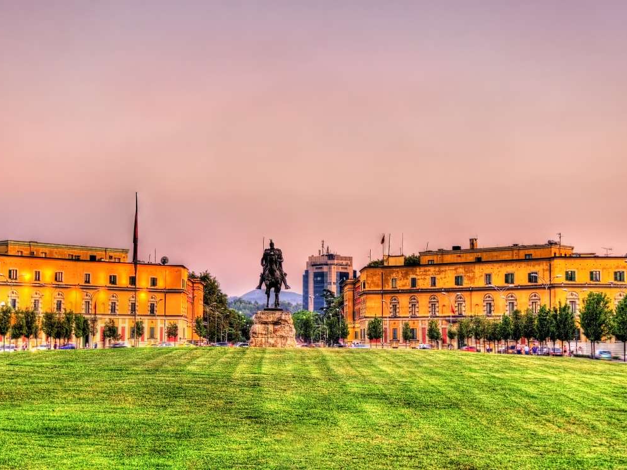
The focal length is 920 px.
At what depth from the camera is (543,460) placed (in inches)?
902

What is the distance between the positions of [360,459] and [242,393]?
37.3 feet

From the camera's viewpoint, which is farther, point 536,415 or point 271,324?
point 271,324

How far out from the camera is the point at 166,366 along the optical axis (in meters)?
43.7

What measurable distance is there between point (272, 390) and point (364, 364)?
1498cm

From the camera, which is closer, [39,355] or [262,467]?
[262,467]

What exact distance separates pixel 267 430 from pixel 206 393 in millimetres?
7311

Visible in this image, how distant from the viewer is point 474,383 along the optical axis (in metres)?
38.2

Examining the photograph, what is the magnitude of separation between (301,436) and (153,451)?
4497 mm

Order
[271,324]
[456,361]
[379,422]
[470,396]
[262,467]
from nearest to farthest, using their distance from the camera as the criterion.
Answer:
1. [262,467]
2. [379,422]
3. [470,396]
4. [456,361]
5. [271,324]

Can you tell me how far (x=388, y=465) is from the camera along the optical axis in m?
22.0

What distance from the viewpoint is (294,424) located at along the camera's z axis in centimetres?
2697

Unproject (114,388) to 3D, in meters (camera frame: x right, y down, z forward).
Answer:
(-7.26, 5.61, 33.36)

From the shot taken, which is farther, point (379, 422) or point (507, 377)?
point (507, 377)

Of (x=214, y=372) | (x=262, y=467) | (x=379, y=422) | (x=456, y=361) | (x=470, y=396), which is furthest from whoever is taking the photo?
(x=456, y=361)

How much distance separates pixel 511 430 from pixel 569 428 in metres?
1.86

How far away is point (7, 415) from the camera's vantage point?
2678cm

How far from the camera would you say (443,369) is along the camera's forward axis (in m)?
45.1

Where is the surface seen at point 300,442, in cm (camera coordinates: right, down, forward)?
(-35, 550, 2446)

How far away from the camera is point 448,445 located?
80.1 feet

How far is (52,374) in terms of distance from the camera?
125ft

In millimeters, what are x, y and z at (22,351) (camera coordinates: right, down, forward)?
(-20010, 8013, 62695)

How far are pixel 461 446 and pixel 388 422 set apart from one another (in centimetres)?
382
